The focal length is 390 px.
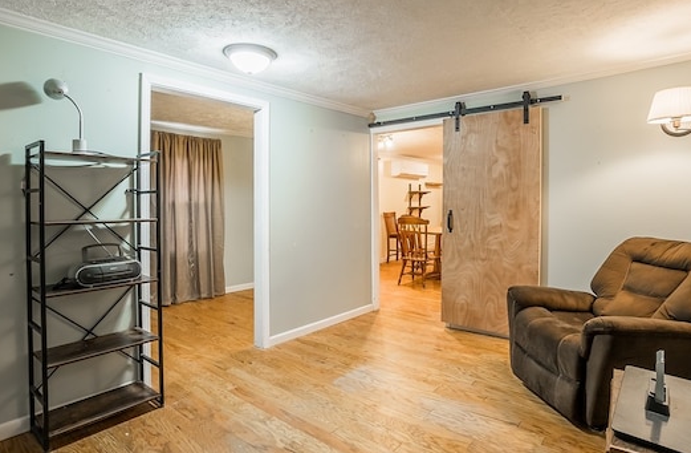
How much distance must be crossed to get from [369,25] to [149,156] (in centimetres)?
157

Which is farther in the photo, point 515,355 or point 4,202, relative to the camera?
point 515,355

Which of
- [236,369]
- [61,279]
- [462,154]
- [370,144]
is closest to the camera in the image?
[61,279]

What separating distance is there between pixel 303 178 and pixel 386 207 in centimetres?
462

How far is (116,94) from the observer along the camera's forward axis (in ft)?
8.08

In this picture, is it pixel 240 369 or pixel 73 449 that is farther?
pixel 240 369

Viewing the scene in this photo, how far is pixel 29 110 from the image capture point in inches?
85.1

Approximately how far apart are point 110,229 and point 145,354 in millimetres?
852

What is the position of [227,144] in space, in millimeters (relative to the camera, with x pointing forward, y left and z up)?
(5482, 1661, 1173)

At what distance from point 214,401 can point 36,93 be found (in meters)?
2.08

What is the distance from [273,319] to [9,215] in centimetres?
198

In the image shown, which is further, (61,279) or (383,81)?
(383,81)

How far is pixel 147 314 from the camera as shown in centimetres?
264

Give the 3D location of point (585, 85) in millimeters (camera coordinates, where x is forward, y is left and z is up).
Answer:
(3043, -1970, 1155)

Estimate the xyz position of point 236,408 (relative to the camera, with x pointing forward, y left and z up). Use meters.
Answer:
(2.45, 0.66, -1.11)

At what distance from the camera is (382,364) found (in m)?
3.05

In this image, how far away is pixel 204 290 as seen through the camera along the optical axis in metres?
5.12

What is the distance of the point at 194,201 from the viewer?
5.07 meters

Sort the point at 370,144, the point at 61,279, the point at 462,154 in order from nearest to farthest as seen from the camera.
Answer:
the point at 61,279 < the point at 462,154 < the point at 370,144

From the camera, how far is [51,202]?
224cm

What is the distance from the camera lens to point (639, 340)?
1.96m

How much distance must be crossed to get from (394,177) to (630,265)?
5.71 metres

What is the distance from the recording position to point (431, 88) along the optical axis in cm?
342
